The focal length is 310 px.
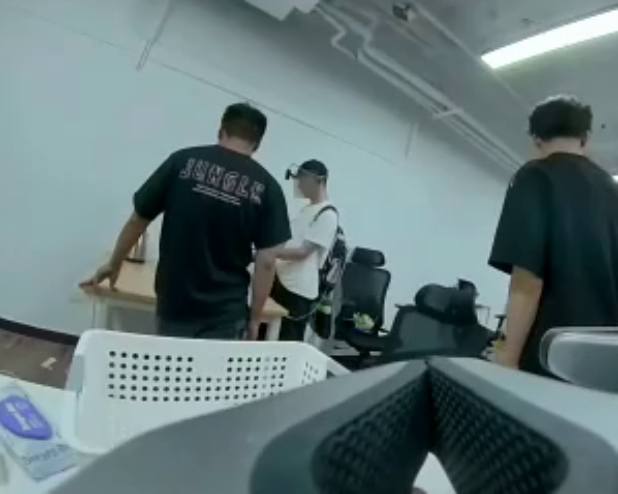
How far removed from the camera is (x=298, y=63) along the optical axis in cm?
269.8

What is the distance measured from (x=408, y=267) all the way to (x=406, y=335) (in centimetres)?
201.8

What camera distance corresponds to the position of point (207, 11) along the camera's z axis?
233.0cm

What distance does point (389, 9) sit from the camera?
2312 mm

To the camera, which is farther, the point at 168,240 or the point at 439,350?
the point at 439,350

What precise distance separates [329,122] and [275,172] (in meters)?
0.72

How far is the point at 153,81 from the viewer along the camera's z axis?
229.5cm

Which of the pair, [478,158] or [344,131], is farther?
[478,158]

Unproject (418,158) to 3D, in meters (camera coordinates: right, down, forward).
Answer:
(1.212, -1.022, 3.333)

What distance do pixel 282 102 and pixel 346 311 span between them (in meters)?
1.95

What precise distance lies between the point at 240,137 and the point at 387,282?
227.2 cm

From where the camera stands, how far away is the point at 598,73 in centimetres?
219.5

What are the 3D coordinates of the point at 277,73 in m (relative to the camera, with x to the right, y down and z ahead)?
(-0.354, -1.518, 2.648)

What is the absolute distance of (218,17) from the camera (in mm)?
2370

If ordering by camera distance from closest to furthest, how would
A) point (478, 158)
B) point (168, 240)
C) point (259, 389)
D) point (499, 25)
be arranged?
point (259, 389) → point (168, 240) → point (499, 25) → point (478, 158)

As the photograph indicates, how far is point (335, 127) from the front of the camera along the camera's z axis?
2.92m

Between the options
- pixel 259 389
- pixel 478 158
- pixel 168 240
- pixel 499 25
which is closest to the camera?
pixel 259 389

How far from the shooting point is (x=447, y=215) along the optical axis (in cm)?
358.7

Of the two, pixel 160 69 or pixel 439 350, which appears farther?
pixel 160 69

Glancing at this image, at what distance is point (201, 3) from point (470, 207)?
378.5cm

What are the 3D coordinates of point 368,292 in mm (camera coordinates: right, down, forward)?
(561, 449, 3030)

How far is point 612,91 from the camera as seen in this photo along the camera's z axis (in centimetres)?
233.3

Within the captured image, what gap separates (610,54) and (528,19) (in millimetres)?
1127
